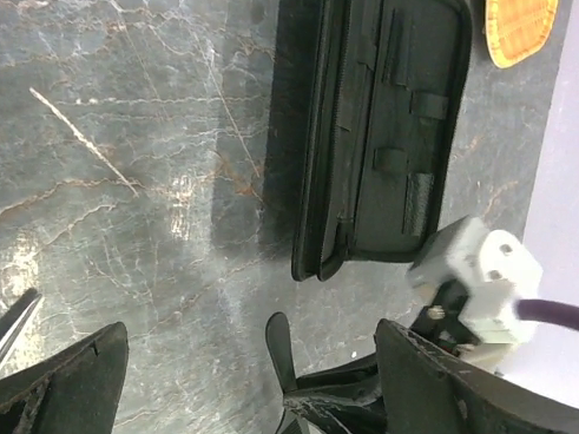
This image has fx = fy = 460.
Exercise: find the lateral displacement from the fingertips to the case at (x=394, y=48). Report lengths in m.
right 0.109 m

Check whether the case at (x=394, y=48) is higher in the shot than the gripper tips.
yes

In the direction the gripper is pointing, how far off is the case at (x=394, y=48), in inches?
approximately 10.8 in

